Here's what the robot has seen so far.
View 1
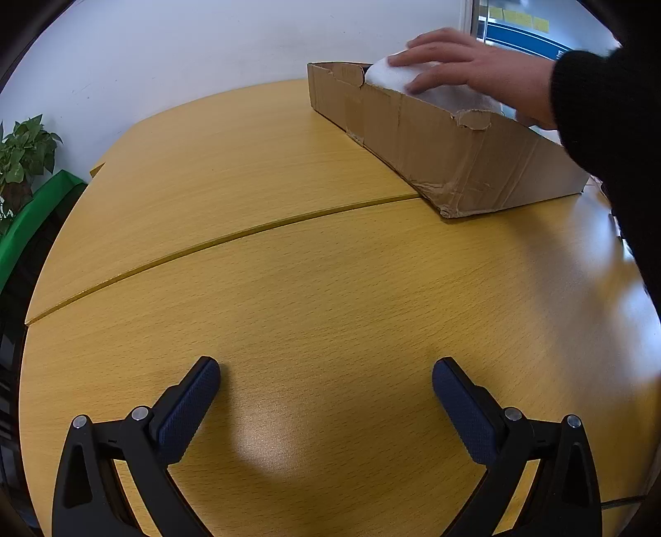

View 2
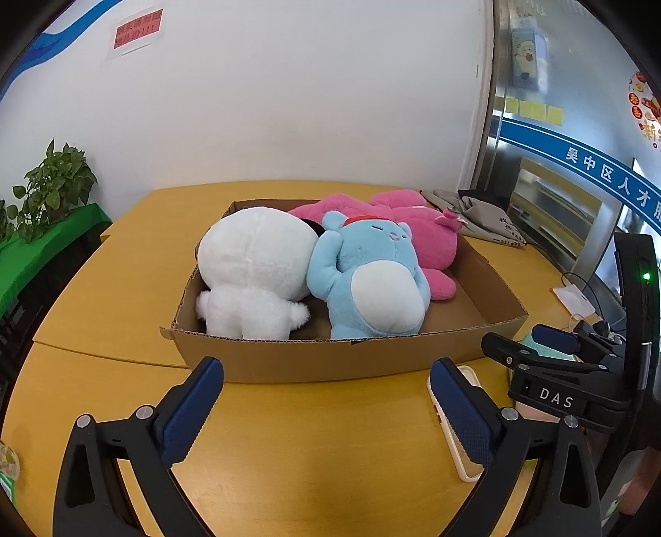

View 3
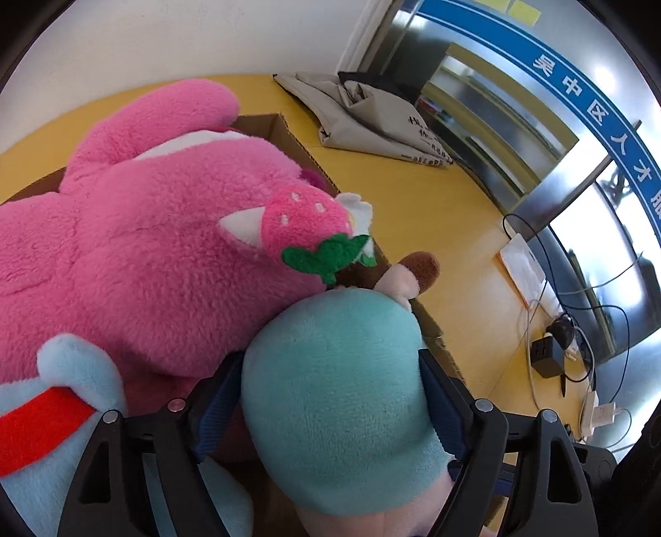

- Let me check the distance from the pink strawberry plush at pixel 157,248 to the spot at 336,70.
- approx. 80.6 cm
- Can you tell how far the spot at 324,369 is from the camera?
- approx. 7.6 cm
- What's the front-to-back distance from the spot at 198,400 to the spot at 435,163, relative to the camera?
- approx. 37.2 cm
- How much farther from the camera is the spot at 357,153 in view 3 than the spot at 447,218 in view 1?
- 18.6 cm
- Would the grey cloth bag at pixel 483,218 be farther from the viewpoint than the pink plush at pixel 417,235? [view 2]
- yep
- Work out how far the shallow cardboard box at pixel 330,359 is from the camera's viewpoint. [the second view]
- approx. 24.2 cm
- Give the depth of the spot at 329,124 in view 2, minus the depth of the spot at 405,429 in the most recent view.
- 71.5 cm
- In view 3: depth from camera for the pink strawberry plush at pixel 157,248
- approx. 6.9 cm
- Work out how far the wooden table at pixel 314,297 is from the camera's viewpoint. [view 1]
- approx. 13.9 cm
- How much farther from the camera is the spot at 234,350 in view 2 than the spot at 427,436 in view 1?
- 12.4 cm
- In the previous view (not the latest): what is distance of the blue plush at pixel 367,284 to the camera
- approx. 27.0 cm
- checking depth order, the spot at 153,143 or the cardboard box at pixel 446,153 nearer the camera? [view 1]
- the cardboard box at pixel 446,153
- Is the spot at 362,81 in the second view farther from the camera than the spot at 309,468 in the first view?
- yep
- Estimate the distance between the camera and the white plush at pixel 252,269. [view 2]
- approx. 26.2 cm
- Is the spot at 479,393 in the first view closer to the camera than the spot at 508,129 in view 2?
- yep
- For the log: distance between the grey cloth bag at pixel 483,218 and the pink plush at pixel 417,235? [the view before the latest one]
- approx. 46.7 cm
